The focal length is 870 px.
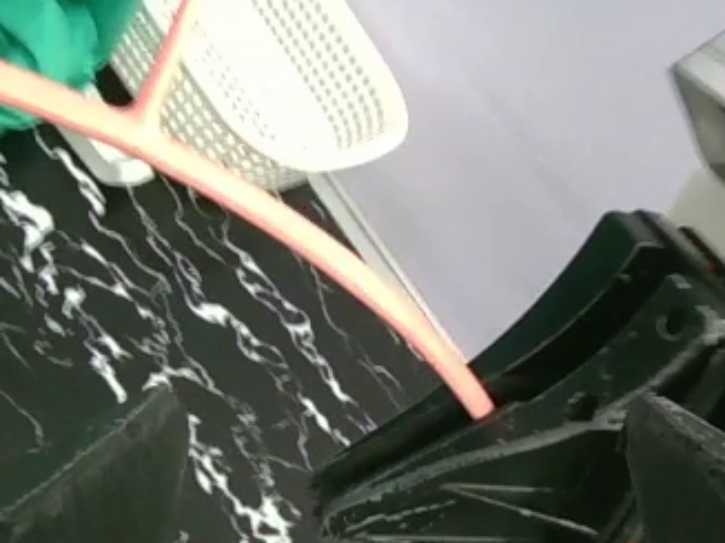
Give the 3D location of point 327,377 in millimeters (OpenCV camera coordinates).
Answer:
(-27, 83, 675)

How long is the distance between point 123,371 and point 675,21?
1.607ft

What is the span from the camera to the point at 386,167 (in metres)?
0.856

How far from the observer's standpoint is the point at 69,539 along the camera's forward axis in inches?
3.32

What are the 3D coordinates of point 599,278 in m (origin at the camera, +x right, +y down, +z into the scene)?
(0.068, 0.002, 0.243)

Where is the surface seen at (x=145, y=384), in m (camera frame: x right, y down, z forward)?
(-0.140, 0.074, 0.570)

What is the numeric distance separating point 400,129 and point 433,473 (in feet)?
1.828

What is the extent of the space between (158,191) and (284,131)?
0.541 feet

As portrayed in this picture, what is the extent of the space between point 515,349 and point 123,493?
170 millimetres

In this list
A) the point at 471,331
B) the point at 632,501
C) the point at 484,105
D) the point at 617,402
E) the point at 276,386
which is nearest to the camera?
the point at 632,501

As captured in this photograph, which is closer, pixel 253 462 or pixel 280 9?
pixel 253 462

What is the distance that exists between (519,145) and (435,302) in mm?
191

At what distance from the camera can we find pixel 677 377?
214 millimetres

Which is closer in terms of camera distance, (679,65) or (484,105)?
(679,65)

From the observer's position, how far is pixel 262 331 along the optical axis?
656 millimetres

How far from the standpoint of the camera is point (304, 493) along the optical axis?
60.8 cm

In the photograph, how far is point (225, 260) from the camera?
2.186 feet

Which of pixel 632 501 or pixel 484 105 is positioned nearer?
pixel 632 501

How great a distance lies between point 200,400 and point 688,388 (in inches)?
16.61

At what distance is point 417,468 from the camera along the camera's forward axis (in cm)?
23.3

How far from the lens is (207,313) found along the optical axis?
63.0 cm

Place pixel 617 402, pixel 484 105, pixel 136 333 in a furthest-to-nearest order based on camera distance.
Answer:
1. pixel 484 105
2. pixel 136 333
3. pixel 617 402

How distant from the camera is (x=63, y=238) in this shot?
22.97 inches
